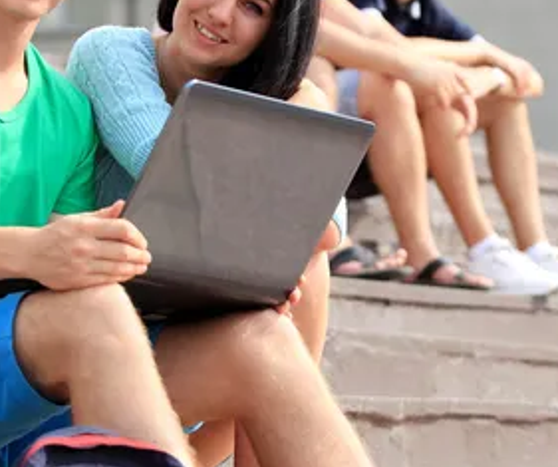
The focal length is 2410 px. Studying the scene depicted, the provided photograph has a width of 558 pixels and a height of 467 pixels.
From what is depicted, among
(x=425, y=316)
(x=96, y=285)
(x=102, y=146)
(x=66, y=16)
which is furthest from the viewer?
(x=66, y=16)

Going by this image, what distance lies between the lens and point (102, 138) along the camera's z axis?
4078 millimetres

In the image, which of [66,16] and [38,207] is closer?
[38,207]

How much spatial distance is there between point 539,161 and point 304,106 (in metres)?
5.76

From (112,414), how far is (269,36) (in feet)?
2.87

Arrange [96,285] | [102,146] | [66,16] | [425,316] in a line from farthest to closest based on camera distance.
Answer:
1. [66,16]
2. [425,316]
3. [102,146]
4. [96,285]

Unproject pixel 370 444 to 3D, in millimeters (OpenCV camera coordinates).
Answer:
(204, 471, 5388)

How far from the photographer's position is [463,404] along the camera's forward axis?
18.6ft

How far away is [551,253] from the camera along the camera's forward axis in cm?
712

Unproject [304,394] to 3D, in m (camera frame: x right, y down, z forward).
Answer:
(0.04, 0.25, 3.70)

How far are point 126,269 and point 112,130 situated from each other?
0.59 meters

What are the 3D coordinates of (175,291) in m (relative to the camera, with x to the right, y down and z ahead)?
(-0.16, 0.09, 3.71)

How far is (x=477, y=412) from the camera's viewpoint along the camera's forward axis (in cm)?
571

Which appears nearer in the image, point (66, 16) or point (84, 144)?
point (84, 144)

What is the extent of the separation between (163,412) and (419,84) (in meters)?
3.23

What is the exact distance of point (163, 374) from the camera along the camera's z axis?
3.81 meters

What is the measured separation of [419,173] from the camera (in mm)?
6694

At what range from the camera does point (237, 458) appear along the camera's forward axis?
4.21 m

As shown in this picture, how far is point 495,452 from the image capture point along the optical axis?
5.80m

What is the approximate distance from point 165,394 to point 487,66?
11.9 ft

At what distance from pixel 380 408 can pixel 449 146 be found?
1.56 m

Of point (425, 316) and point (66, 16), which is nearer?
point (425, 316)

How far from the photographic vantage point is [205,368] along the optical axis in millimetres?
3760
